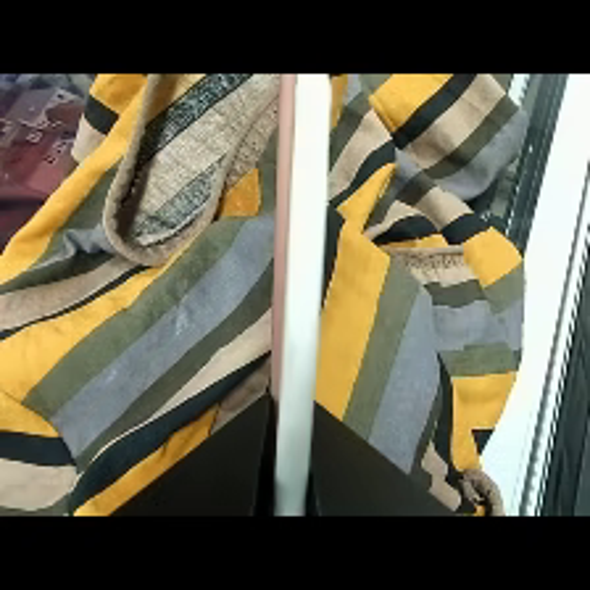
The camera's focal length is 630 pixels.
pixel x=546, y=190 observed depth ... 447 millimetres.
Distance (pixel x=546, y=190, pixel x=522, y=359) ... 139 millimetres.
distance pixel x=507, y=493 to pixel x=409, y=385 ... 129 millimetres.
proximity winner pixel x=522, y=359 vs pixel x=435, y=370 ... Pixel x=435, y=370.
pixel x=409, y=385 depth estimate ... 255 millimetres.
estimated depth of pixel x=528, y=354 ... 381 millimetres.
